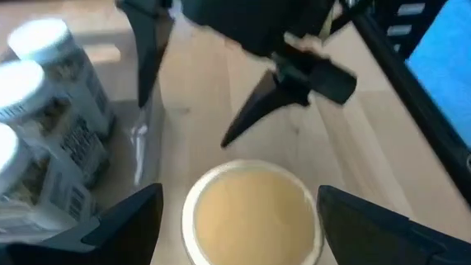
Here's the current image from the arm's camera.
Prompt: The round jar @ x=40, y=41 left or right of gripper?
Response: left

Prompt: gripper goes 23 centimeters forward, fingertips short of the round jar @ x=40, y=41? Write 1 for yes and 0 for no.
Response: 0

